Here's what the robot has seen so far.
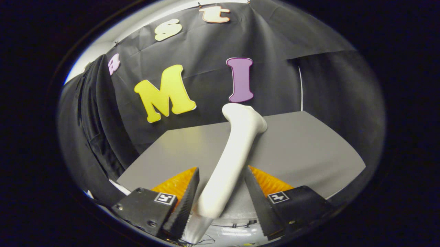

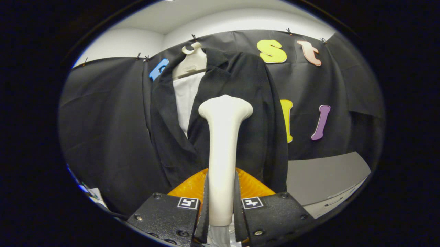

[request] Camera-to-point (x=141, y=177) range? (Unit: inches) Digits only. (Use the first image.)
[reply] 6.1
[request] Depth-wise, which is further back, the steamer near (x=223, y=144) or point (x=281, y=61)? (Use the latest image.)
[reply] point (x=281, y=61)
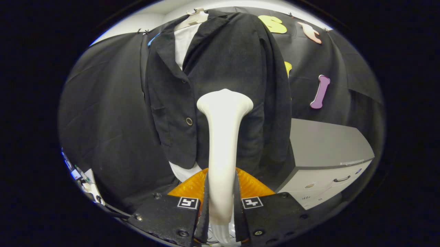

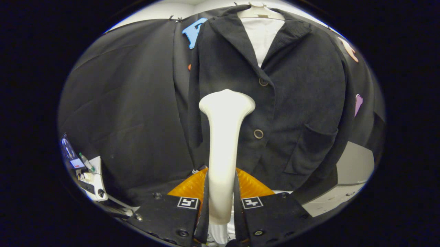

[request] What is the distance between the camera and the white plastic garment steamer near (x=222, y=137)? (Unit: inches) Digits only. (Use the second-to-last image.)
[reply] 5.2
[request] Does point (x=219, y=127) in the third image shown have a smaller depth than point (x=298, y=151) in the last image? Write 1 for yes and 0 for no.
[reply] 1
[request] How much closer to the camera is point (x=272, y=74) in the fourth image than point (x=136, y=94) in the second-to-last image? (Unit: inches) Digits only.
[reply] 19.9
